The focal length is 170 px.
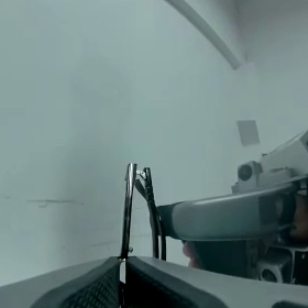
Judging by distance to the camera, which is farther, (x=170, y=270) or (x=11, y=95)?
(x=11, y=95)

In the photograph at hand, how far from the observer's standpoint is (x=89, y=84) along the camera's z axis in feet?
1.603

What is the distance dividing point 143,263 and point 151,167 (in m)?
0.564

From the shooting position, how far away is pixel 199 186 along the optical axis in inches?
35.69

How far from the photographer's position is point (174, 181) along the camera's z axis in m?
0.754

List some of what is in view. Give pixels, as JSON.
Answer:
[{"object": "glasses", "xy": [127, 217]}]

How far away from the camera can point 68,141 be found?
1.434ft

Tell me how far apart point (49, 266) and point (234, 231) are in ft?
1.726

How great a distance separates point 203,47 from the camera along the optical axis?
102.6 cm

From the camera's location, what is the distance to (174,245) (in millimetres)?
752

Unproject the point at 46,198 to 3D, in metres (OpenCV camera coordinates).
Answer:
(-0.292, 0.119, 0.383)

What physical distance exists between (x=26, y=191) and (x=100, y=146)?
261mm

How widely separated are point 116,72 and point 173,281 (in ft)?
2.036

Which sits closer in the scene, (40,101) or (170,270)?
(170,270)

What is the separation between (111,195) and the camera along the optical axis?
0.529 metres

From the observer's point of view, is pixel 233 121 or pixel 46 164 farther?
pixel 233 121

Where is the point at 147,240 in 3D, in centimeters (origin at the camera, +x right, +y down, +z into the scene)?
(-1.6, 35.6, 63.3)

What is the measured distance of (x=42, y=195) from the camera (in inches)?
14.77
